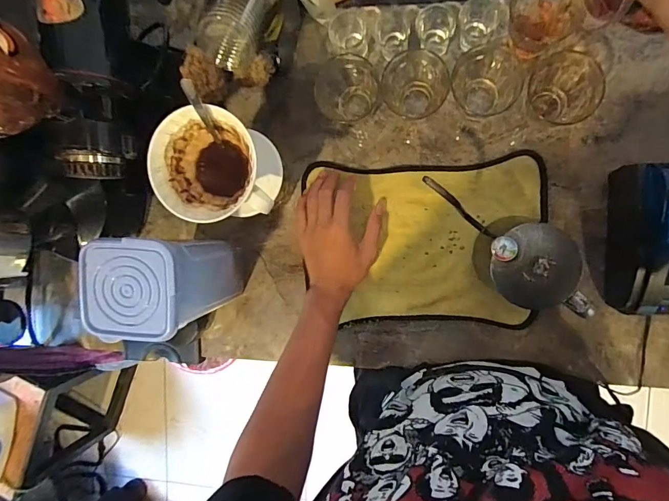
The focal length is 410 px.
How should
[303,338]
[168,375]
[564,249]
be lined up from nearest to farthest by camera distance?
[564,249], [303,338], [168,375]

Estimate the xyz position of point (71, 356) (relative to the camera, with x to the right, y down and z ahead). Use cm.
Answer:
(-40.0, 16.3, 65.3)

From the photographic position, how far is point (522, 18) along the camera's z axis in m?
0.47

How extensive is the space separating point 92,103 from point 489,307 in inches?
20.26

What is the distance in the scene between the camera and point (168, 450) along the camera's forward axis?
5.445ft

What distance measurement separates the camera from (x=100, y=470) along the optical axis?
5.693 feet

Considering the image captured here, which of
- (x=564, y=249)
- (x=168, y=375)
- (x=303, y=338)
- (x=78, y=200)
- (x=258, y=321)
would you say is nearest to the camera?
(x=564, y=249)

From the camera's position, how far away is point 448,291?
0.54 metres

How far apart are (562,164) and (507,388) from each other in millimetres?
302

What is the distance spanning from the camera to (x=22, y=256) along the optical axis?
0.49m

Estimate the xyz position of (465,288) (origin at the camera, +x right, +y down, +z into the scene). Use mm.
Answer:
(178, 52, 539)

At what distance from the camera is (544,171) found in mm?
504

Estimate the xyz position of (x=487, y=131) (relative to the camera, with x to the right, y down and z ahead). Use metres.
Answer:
(0.203, -0.157, 0.523)

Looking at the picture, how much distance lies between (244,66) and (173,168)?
0.13 metres

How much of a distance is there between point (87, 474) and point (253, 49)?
189.2cm

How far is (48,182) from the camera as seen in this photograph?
0.47m

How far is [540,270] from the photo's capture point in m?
0.39

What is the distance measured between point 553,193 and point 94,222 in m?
0.60

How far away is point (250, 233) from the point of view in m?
0.60

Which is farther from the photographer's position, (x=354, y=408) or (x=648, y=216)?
(x=354, y=408)

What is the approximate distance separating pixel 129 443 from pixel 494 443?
1.87 m

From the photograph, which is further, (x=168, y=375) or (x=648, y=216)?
(x=168, y=375)

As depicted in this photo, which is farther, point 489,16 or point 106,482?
point 106,482
